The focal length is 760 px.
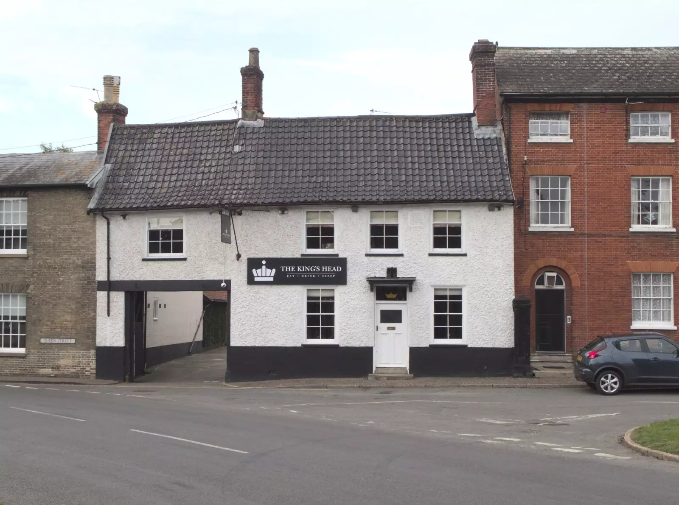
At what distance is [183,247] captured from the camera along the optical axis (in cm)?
2334

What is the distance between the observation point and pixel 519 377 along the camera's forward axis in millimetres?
21859

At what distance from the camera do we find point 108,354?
23.5 metres

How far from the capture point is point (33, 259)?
945 inches

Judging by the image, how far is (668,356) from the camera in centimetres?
1841

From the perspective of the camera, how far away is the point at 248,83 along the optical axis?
82.8ft

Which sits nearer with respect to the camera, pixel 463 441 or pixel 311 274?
pixel 463 441

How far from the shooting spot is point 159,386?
73.6 ft

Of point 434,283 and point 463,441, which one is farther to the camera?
point 434,283

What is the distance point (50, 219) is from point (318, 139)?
28.9 ft

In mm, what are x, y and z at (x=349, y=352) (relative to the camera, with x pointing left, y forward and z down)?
(-308, 22578, 2971)

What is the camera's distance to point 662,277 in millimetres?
23250

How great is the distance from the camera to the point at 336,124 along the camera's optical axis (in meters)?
25.0

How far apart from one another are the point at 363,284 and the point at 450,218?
3291mm

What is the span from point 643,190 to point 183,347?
19361 mm

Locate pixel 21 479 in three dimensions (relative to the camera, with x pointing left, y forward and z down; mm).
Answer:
(3933, 9398, 2804)

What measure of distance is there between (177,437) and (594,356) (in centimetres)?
1077

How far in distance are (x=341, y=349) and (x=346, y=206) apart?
14.0ft

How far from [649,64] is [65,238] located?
19557 millimetres

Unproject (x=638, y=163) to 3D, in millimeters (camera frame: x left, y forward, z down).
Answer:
(-9165, 23297, -2715)
